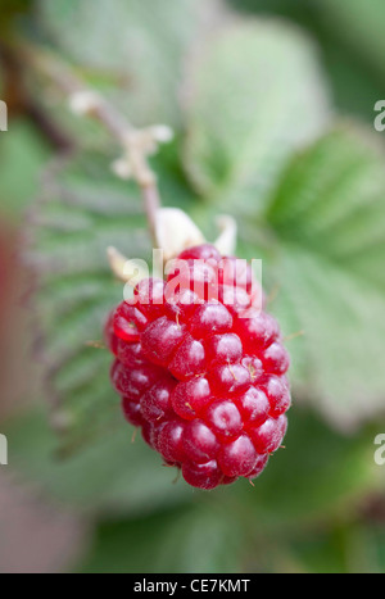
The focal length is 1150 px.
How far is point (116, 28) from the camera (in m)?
0.22
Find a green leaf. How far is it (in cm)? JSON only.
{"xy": [86, 281], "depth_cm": 18.3}
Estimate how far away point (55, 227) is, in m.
0.19
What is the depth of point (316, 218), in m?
0.20
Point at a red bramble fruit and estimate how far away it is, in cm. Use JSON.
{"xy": [203, 370], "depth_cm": 14.0}
